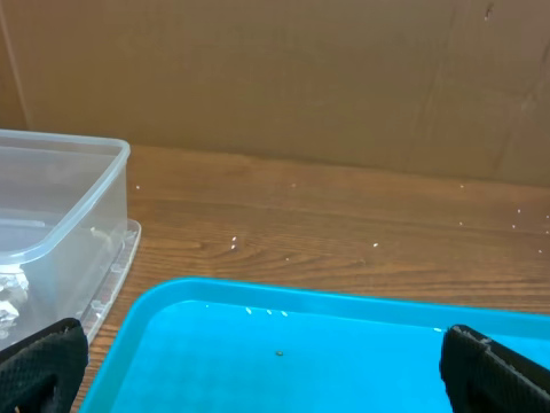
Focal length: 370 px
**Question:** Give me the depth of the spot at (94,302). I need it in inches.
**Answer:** 12.3

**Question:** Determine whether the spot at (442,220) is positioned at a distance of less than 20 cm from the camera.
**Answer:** no

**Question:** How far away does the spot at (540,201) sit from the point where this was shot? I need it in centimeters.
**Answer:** 57.0

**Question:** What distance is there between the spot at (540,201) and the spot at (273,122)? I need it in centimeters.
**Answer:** 43.0

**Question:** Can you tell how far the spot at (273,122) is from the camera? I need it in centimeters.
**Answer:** 61.9

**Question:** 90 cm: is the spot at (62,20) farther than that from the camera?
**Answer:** no

